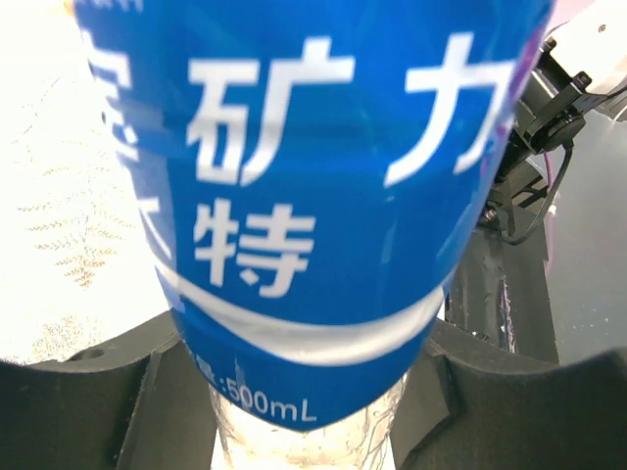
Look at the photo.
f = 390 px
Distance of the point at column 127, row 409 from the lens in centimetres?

6.7 cm

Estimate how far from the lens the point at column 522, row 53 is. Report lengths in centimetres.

4.4 cm

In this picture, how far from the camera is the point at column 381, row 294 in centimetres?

5.5 cm

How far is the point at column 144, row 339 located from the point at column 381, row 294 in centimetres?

5.7 cm

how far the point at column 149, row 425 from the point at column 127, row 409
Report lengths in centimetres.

1.1 cm

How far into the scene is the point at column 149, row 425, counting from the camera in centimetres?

7.5 cm

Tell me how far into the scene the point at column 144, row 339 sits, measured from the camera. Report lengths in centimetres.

8.5 cm

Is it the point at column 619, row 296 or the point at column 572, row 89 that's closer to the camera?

the point at column 572, row 89

